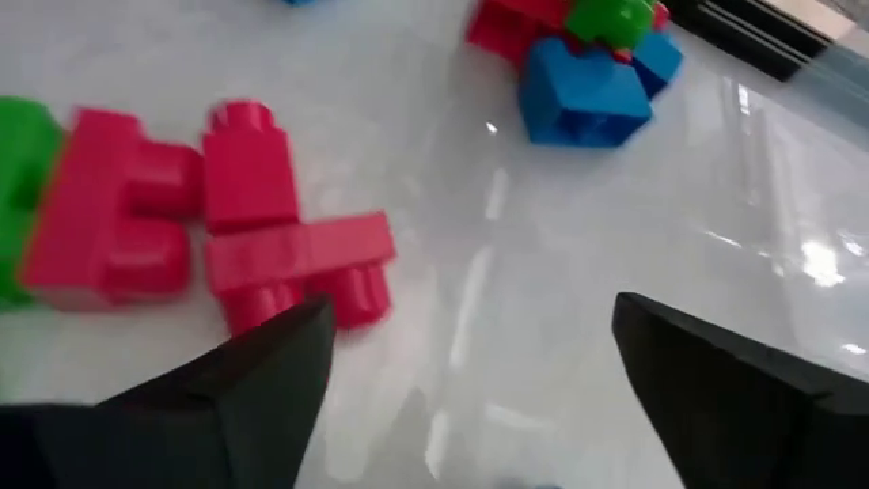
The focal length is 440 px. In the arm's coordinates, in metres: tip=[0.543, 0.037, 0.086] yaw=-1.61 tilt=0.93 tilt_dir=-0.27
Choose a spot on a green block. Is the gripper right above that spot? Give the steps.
Green block: at (21, 190)
Where the gripper would land: (402, 389)
Gap right in the picture ≈ -0.132 m
Gap up in the picture ≈ 0.043 m
Picture right, in the arm's axes = (cos(yaw), sin(yaw)) = (cos(-1.61), sin(-1.61)) = (-0.039, -0.999)
Picture up, in the arm's axes = (-sin(yaw), cos(yaw)) = (0.999, -0.039)
Move = gap right × picture right + gap up × picture up = -0.132 × (-0.039, -0.999) + 0.043 × (0.999, -0.039) = (0.048, 0.130) m
New position = tip + move = (0.543, 0.037) + (0.048, 0.130) = (0.591, 0.167) m
Distance to move = √(0.048² + 0.130²) = 0.139 m
Lined up (within 0.02 m)? 0.139 ≥ 0.02, so no
